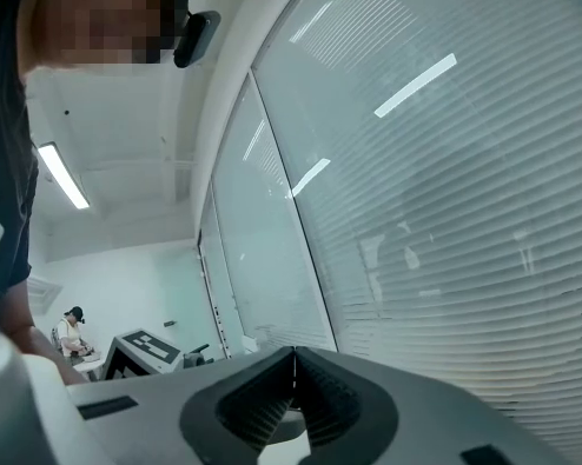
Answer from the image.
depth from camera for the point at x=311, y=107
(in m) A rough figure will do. 0.50 m
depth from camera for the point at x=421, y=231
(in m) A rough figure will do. 0.29 m
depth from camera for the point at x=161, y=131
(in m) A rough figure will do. 1.81 m
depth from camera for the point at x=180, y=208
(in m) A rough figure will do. 2.92 m
